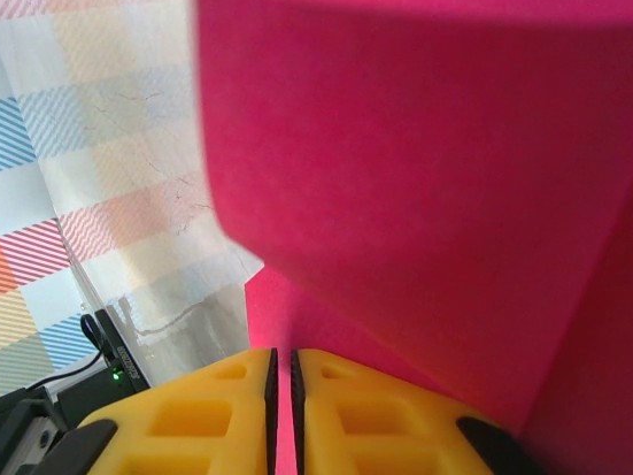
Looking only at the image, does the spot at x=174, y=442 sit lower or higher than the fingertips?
Lower.

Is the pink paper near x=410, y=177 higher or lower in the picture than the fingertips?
Higher.

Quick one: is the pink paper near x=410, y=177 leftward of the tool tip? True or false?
False.

